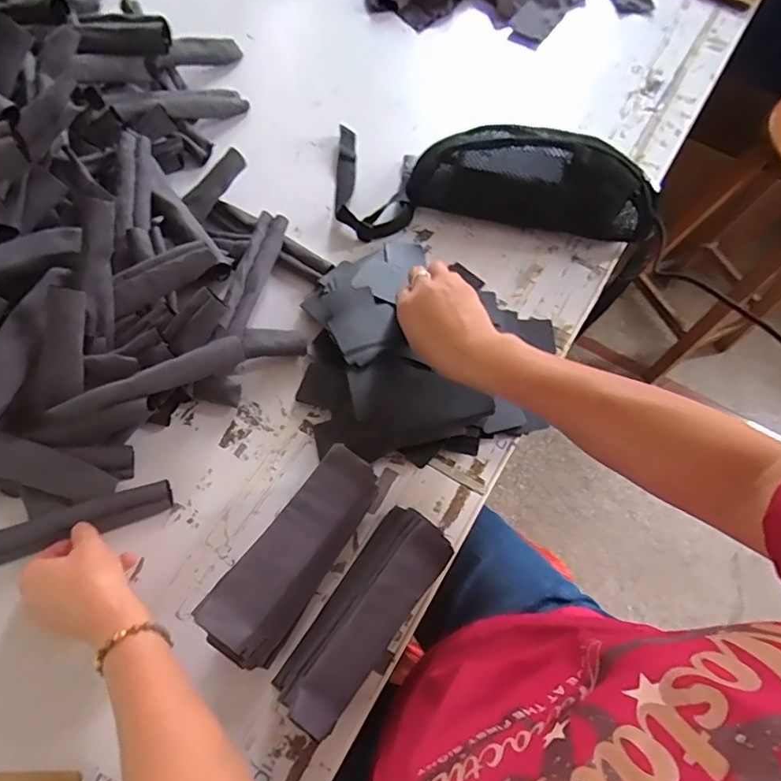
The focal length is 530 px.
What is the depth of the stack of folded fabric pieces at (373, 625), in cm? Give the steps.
Opposite edges: (430, 521), (291, 721)
Real size: about 20.8 cm
Apparent size = sqrt((430 - 291)^2 + (721 - 521)^2) = 244 px
Depth = focal length * real size / apparent size = 530 * 20.8 / 244 = 45.2 cm
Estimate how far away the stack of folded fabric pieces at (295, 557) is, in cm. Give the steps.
Opposite edges: (365, 462), (219, 651)
Real size: about 21.0 cm
Apparent size = sqrt((365 - 219)^2 + (651 - 462)^2) = 239 px
Depth = focal length * real size / apparent size = 530 * 21.0 / 239 = 46.6 cm
